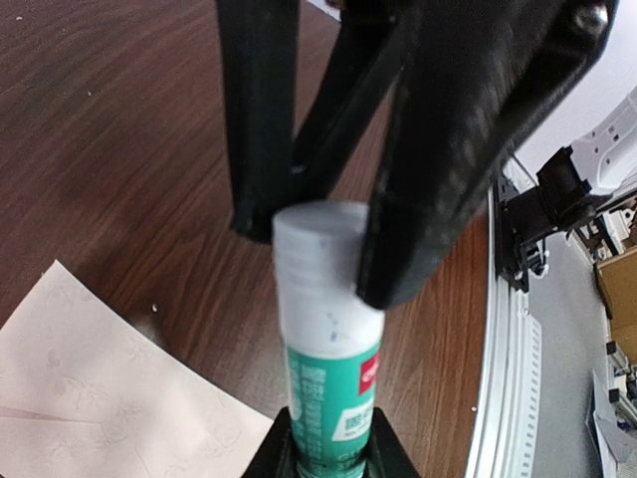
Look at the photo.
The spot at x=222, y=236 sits twenty centimetres from the camera.
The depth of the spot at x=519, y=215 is thirty-nine centimetres.
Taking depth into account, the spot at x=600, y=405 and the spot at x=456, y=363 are forty-three centimetres apart.
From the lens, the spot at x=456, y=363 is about twenty-seven centimetres away.
